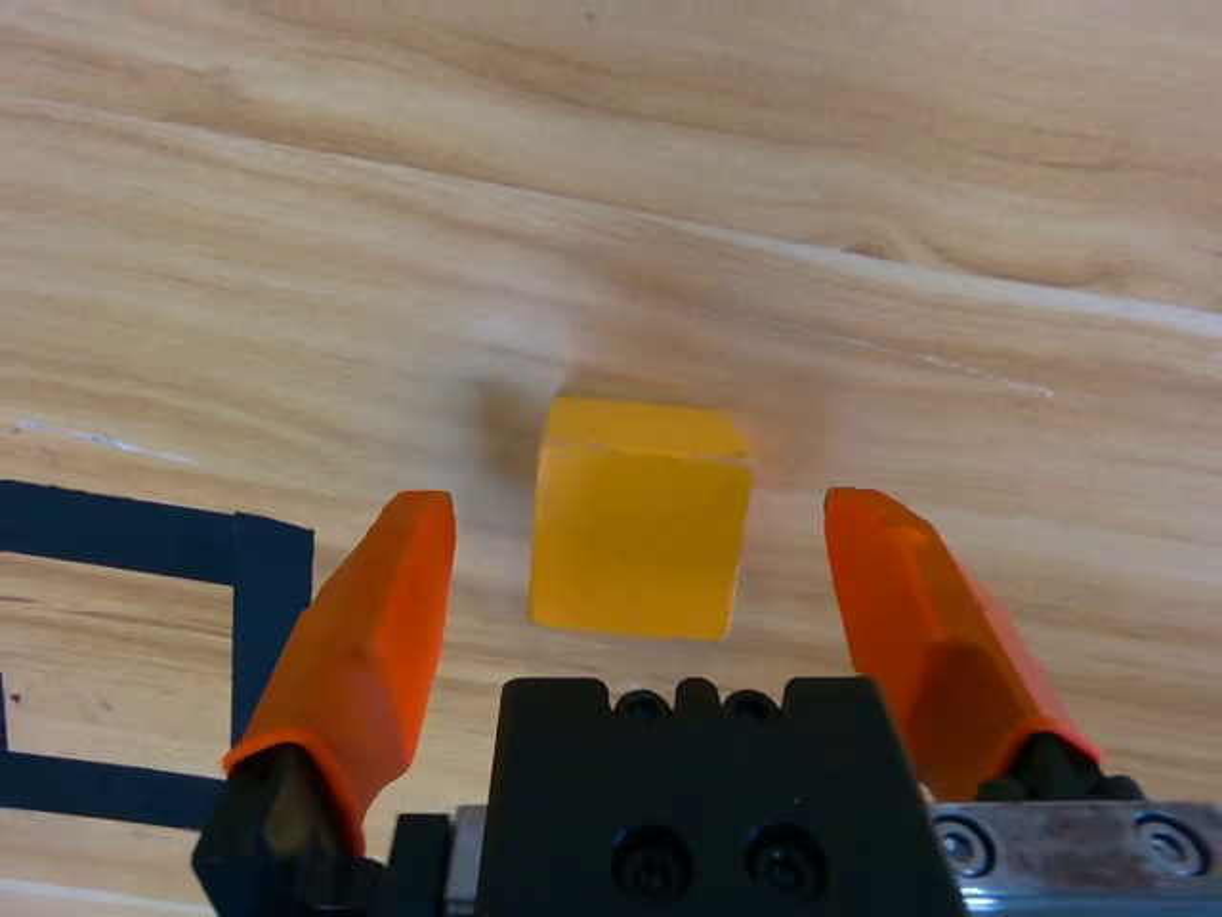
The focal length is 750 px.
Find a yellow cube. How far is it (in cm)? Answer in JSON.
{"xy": [642, 491], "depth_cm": 13.8}
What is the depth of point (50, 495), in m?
0.184
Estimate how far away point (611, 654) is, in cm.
19.6
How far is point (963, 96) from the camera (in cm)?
15.3
